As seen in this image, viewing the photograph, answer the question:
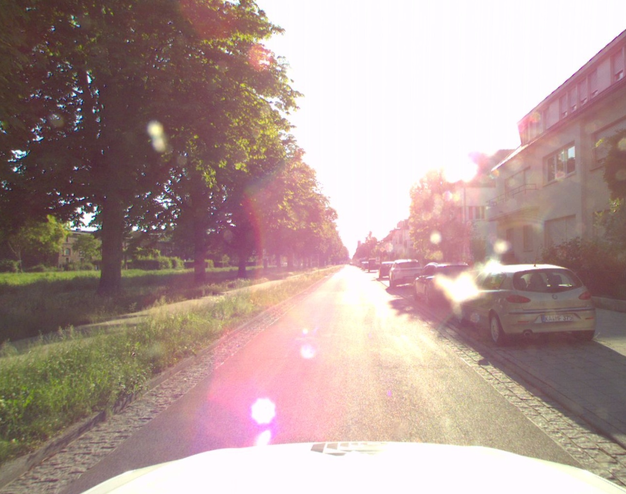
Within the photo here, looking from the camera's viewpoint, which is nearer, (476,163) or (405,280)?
(405,280)

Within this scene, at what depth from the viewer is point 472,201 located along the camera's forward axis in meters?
39.5

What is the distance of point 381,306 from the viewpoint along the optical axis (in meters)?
15.2

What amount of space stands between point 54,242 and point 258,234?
48552 millimetres

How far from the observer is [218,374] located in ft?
21.2

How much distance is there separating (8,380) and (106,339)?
2.00 m

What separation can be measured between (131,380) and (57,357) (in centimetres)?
158

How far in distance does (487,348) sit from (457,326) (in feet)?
8.30

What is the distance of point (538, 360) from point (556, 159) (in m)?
17.7

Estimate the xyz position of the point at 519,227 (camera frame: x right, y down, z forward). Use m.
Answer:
(11.87, -1.11, 26.26)

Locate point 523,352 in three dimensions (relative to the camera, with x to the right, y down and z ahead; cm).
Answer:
(338, 167, 728)

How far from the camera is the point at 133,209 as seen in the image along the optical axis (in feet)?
68.4

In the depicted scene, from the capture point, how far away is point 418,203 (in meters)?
38.8

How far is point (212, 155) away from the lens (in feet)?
43.5

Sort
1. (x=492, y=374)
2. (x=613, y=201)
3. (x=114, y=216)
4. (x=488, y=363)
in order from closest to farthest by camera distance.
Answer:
1. (x=492, y=374)
2. (x=488, y=363)
3. (x=613, y=201)
4. (x=114, y=216)

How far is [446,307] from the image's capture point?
568 inches

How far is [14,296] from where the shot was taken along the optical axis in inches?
616

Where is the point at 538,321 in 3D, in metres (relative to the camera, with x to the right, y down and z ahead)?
(3.78, 1.22, 7.59)

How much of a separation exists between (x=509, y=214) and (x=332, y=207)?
38521 millimetres

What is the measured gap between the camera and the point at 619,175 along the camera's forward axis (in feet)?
47.3

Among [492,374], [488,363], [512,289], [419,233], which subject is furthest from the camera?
[419,233]

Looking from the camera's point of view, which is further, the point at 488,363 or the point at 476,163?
the point at 476,163

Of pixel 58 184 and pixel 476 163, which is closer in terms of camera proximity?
pixel 58 184
